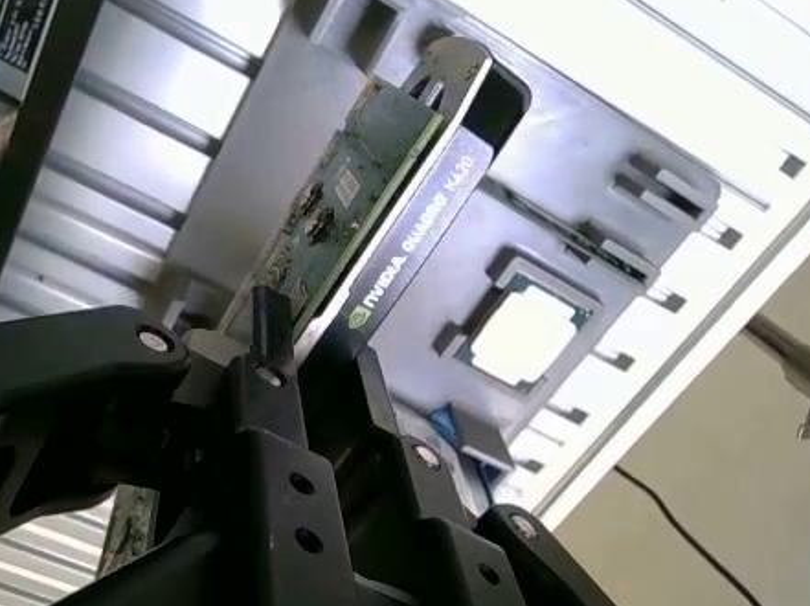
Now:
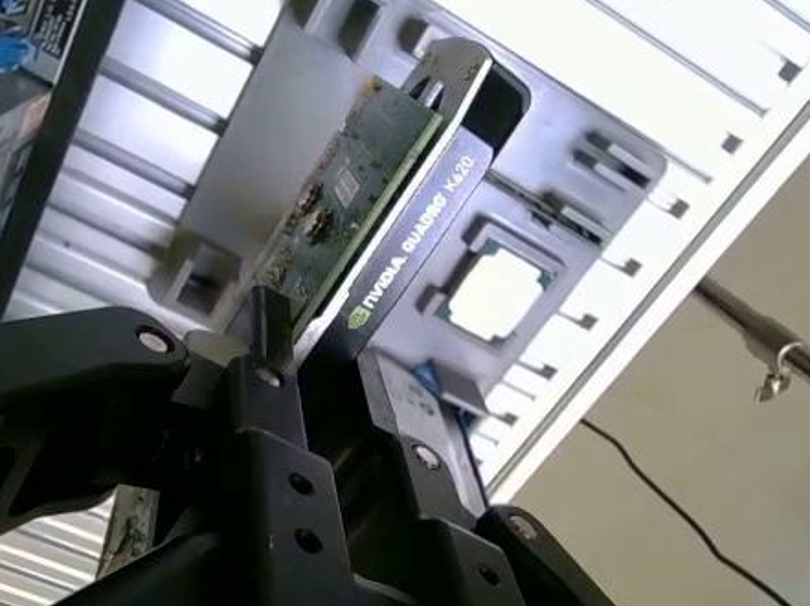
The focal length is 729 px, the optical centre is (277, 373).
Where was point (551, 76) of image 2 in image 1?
[590, 90]
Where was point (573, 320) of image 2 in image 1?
[608, 360]
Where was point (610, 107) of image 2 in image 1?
[654, 125]
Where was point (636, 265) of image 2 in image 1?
[680, 300]
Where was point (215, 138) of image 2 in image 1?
[207, 160]
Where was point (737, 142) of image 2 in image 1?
[799, 164]
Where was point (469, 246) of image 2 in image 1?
[494, 282]
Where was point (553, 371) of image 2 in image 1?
[584, 416]
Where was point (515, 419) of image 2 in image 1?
[540, 467]
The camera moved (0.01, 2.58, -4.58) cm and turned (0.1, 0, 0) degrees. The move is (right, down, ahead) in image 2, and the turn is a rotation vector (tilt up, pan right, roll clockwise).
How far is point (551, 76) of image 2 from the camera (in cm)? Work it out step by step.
Same point in image 1: (590, 90)
Lens distortion: small
With the camera's turn undone = (590, 90) rotated by (-0.1, 0, 0) degrees = (590, 91)
Parallax in x = 590 - 551 = 39 px
Pixels from centre = 590 - 277 = 313 px
Depth = (focal length * move right - pixels from centre * move ahead) / parallax = (729 * 0.01 - 313 * (-4.58)) / 39 = (7.29 - (-1433.54)) / 39 = 1440.83 / 39 = 36.9 cm
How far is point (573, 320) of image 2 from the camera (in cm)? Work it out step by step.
Same point in image 1: (608, 360)
Lens distortion: small
With the camera's turn undone = (608, 360) rotated by (-0.1, 0, 0) degrees = (608, 361)
Parallax in y = 361 - 320 = 41 px
Pixels from centre = 361 - 373 = -12 px
Depth = (focal length * move down - pixels from centre * move ahead) / parallax = (729 * 2.58 - (-12) * (-4.58)) / 41 = (1880.82 - 54.96) / 41 = 1825.86 / 41 = 44.5 cm
